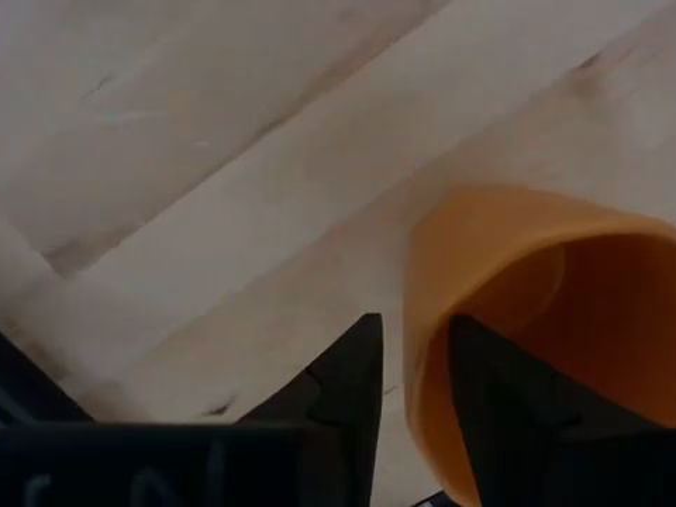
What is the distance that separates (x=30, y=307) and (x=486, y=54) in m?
0.23

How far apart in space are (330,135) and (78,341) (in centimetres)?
15.7

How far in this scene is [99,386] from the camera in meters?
0.24

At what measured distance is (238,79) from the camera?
0.608 feet

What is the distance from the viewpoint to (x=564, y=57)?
177mm

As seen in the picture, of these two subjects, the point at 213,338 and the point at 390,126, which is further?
the point at 213,338

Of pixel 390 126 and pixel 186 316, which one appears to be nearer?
pixel 390 126

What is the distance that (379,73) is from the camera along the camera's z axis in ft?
0.60

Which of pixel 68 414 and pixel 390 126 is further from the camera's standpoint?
pixel 68 414

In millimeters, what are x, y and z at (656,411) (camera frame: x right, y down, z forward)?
(94, 47, 126)

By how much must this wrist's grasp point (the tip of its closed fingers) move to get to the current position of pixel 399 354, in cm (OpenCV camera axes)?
(1.2, 3.0, 11.6)

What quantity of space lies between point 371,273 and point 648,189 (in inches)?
5.13

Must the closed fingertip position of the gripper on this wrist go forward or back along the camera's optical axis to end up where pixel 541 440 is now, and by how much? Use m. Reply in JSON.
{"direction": "back", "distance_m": 0.051}

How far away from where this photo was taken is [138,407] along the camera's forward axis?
0.24 metres

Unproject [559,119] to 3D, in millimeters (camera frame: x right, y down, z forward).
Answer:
(93, -57, 185)

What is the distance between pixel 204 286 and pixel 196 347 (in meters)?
0.03

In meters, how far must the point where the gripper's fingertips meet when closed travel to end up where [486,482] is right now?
0.04

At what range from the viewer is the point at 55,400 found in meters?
0.23

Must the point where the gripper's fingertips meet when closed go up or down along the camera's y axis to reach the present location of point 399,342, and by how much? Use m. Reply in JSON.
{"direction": "down", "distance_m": 0.024}

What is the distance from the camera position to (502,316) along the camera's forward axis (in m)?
0.20

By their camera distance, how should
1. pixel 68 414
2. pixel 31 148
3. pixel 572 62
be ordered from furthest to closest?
pixel 68 414 → pixel 31 148 → pixel 572 62

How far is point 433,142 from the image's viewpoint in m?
0.19

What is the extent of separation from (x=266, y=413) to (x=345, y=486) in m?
0.02

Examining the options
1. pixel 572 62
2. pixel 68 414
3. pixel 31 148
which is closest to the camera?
pixel 572 62

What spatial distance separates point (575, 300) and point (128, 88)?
0.20m

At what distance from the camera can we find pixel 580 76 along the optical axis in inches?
7.03

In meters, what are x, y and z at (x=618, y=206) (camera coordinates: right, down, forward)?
(0.127, -0.021, 0.196)
